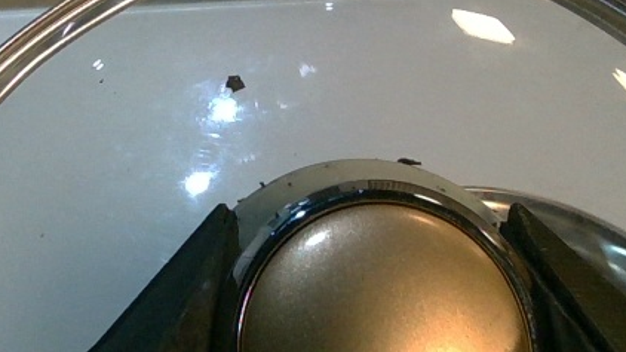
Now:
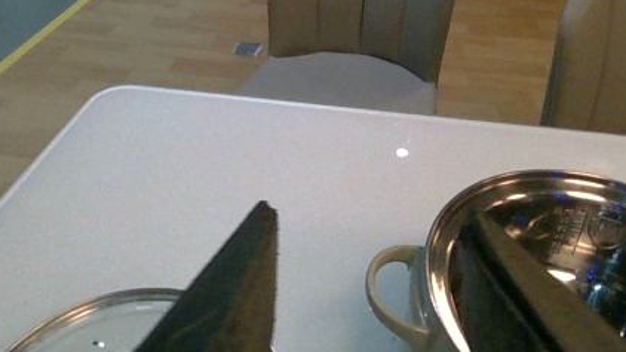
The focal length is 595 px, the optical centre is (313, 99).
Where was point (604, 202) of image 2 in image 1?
hidden
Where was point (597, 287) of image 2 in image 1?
out of view
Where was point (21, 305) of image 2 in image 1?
out of view
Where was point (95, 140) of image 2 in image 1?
out of view
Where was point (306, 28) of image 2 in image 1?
out of view
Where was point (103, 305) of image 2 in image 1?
out of view
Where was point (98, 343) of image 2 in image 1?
out of view
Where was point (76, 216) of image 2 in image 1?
out of view
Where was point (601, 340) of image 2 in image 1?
on the gripper
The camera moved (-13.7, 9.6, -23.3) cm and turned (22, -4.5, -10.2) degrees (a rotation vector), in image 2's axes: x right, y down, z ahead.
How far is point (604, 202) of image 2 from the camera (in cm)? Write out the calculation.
In image 1: hidden, so can't triangulate
Depth ≈ 44.7 cm
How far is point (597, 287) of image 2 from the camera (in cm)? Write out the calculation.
In image 1: out of view, so can't triangulate
Depth ≈ 44.8 cm
